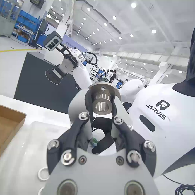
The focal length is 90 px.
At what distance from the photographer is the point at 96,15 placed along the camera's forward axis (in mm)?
5381

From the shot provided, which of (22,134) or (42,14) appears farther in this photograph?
(42,14)

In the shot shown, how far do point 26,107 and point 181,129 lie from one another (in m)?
0.757

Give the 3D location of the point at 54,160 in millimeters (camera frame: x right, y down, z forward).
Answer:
(-31, 46, 63)

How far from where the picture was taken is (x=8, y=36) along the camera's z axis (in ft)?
13.156

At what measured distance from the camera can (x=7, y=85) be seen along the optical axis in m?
1.680

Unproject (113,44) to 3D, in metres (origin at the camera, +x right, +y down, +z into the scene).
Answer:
(1.319, -4.380, 7.194)

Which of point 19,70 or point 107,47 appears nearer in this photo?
point 19,70

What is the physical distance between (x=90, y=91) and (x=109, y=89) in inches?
1.09

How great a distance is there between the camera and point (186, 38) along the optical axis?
124.66 inches

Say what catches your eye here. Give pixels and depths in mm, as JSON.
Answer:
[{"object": "ribbed bore", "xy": [103, 88], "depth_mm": 130}]

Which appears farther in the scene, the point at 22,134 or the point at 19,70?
the point at 19,70

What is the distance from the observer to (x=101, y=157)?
5.9 cm

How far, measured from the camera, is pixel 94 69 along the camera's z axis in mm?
6178

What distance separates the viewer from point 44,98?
1210 mm

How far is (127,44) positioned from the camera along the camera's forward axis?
6169 mm

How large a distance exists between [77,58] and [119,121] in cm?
38.6

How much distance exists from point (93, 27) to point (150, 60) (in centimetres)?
466.8
